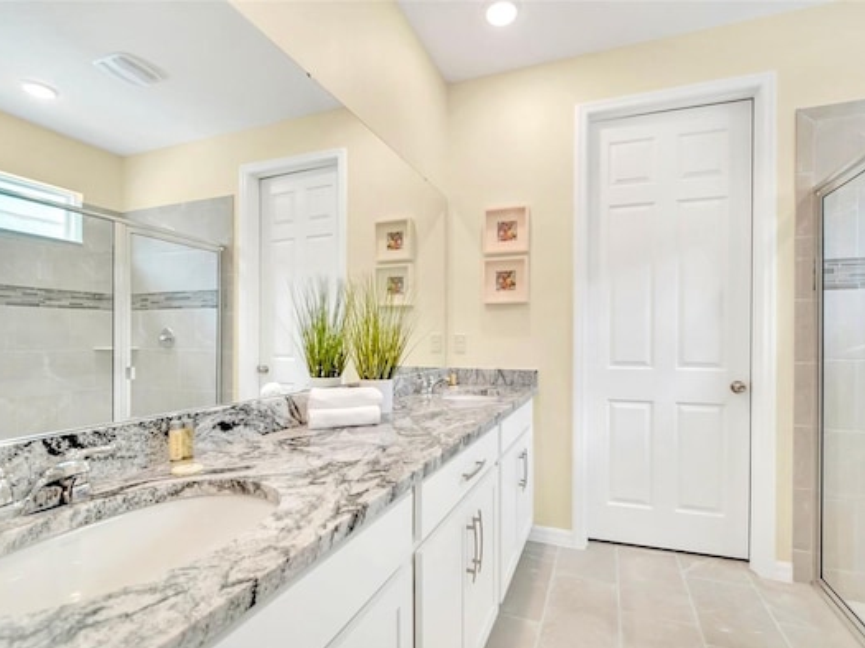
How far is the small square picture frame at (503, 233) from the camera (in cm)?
245.7
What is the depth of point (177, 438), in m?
0.99
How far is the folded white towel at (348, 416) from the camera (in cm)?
138.2
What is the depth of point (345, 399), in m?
1.40
